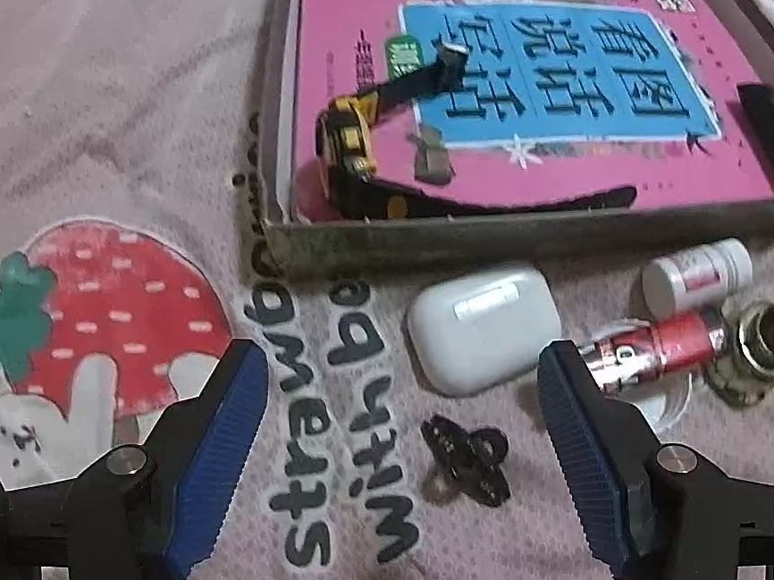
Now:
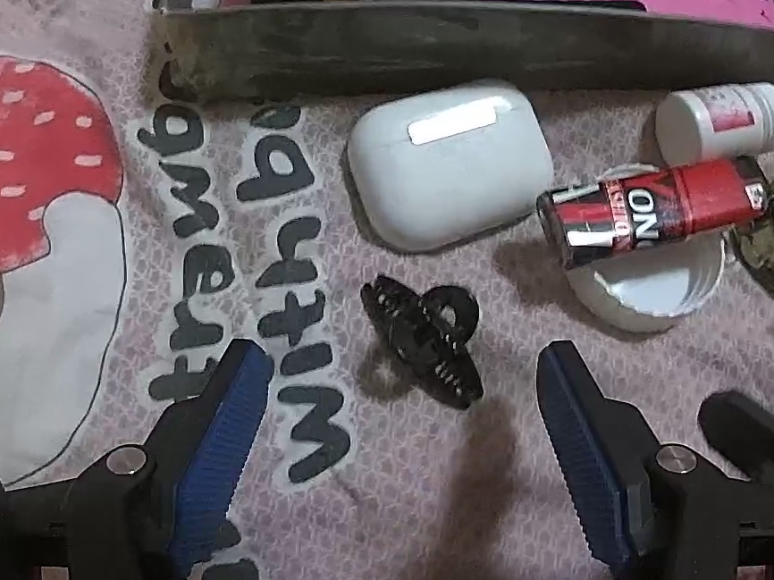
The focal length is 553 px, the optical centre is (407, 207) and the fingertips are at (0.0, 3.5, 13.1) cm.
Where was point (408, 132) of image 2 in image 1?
[453, 311]
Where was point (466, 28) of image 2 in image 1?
[495, 231]
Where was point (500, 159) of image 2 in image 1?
[522, 327]
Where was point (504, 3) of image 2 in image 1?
[525, 213]
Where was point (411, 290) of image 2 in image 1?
[457, 425]
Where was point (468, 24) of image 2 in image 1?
[499, 229]
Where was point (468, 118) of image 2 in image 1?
[498, 297]
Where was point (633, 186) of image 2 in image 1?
[620, 343]
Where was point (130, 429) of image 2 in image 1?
[256, 531]
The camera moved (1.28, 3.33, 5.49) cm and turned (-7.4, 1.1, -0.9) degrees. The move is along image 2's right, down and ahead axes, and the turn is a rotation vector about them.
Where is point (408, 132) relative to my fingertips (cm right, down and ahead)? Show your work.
Match in image 1: (453, 311)
Lens distortion: small
Corrected for the turn = (453, 311) rotated by (7.4, -1.1, 0.9) degrees = (441, 239)
Disparity in y = 239 − 132 = 107 px
Pixels from centre = 239 − 207 = 32 px
Depth = (focal length × move down − pixels from centre × move ahead) / disparity = (553 × 3.33 − 32 × 5.49) / 107 = (1841.49 − 175.68) / 107 = 1665.81 / 107 = 15.6 cm
Right of the camera = (x − centre x) × depth / focal length = (408 − 407) × 15.6 / 553 = 0.0 cm
Down from the camera = (y − centre y) × depth / focal length = (132 − 207) × 15.6 / 553 = -2.1 cm
From the fingertips = (right, down, depth) − fingertips = (0.0, -2.1, 15.6) − (0.0, 3.5, 13.1) = (0.0, -5.6, 2.5) cm
Between the fingers? no
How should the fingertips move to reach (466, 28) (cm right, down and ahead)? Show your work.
Match in image 1: (495, 231)
Lens distortion: small
Corrected for the turn = (495, 231) rotated by (7.4, -1.1, 0.9) degrees = (485, 161)
Disparity in y = 161 − 28 = 133 px
Pixels from centre = 161 − 207 = -46 px
Depth = (focal length × move down − pixels from centre × move ahead) / disparity = (553 × 3.33 − (-46) × 5.49) / 133 = (1841.49 − (-252.54)) / 133 = 2094.03 / 133 = 15.7 cm
Right of the camera ≈ 1.7 cm
Down from the camera ≈ -5.3 cm
From the fingertips = (right, down, depth) − fingertips = (1.7, -5.3, 15.7) − (0.0, 3.5, 13.1) = (1.7, -8.8, 2.6) cm
Between the fingers? no
